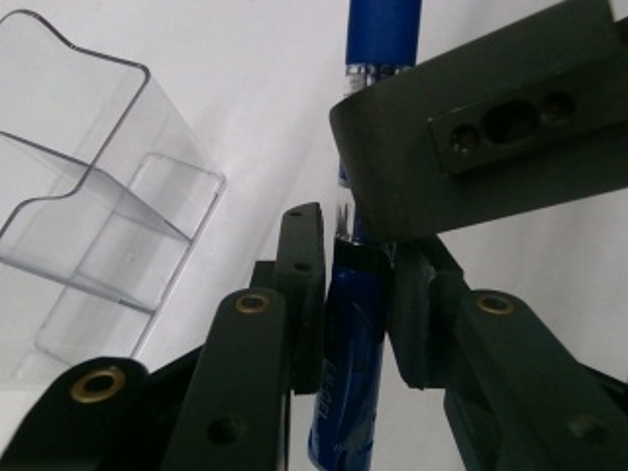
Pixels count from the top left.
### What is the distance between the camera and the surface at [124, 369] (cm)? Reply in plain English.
The distance from the camera to the surface at [124, 369] is 6.3 cm.

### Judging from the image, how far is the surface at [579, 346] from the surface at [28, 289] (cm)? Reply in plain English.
Straight-line distance, the surface at [579, 346] to the surface at [28, 289]: 21.7 cm.

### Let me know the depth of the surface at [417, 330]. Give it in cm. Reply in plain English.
Relative to the camera, the surface at [417, 330] sits at a depth of 8.3 cm.

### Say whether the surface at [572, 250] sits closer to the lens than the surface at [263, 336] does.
no

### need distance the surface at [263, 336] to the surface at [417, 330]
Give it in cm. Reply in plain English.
Straight-line distance, the surface at [263, 336] to the surface at [417, 330]: 3.3 cm.

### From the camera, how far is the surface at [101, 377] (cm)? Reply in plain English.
Judging by eye, the surface at [101, 377] is 6.2 cm from the camera.

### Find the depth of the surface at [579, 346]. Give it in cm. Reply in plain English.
Judging by eye, the surface at [579, 346] is 18.3 cm from the camera.

